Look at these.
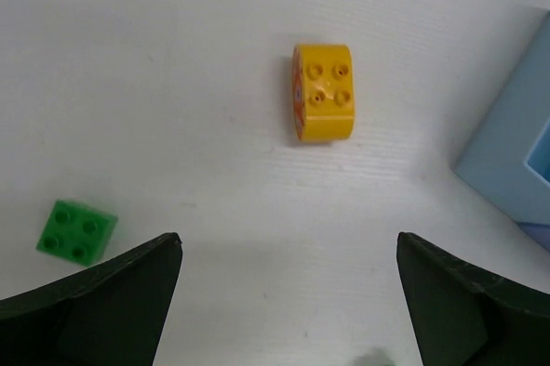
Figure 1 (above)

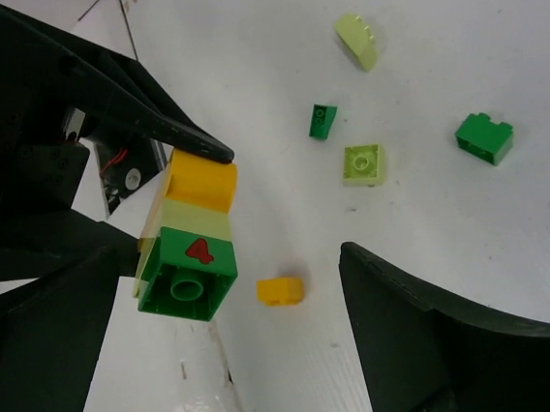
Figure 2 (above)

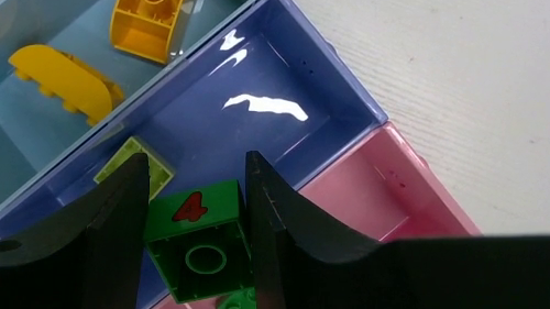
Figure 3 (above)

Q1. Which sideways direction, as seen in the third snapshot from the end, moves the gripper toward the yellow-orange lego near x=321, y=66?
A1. Right

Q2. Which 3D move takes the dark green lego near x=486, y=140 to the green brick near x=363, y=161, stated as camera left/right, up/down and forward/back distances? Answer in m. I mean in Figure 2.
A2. Left by 0.068 meters / down by 0.008 meters / forward by 0.064 meters

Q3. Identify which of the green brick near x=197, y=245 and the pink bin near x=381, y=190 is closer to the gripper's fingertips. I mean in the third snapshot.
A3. The green brick

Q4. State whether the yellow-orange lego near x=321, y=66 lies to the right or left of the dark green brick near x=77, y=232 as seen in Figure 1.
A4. Right

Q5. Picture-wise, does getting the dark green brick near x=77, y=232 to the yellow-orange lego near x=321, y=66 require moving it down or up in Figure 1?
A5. Up

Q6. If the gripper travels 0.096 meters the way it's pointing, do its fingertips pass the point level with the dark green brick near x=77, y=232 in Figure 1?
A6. Yes

